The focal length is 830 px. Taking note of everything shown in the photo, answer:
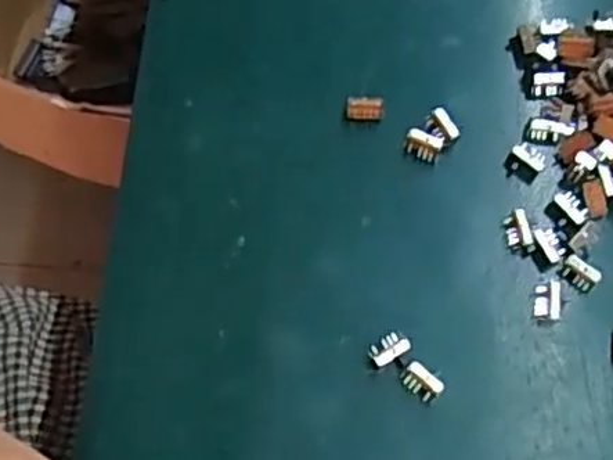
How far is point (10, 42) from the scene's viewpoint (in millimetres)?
1055

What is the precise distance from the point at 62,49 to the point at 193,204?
0.84 meters

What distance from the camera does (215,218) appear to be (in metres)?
0.29

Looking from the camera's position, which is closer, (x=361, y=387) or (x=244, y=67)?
(x=361, y=387)

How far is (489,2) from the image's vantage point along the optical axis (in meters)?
0.32

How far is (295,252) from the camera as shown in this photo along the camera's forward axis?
0.29 m

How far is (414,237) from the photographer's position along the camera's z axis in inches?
11.74

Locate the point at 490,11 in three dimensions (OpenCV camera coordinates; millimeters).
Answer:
(72, -85, 322)

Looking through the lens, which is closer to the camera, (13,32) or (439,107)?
(439,107)

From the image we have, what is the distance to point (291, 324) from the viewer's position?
28.4 centimetres

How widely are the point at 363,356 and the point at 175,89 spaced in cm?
12.2

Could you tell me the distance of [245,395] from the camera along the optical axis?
27.4 cm

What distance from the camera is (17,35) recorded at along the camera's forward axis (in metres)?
1.06

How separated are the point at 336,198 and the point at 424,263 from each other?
0.04 meters

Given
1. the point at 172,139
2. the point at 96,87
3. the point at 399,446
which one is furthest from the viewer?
the point at 96,87

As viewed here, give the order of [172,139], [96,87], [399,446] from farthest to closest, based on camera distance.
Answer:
[96,87], [172,139], [399,446]

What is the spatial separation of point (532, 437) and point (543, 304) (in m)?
0.04

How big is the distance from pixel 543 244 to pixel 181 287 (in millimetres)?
127

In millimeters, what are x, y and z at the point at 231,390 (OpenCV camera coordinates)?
(-25, 53, 274)

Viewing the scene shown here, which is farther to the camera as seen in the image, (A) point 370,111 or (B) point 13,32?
(B) point 13,32

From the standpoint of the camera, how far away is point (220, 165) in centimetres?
29.8

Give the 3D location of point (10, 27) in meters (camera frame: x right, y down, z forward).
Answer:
(-0.373, -0.256, 1.052)
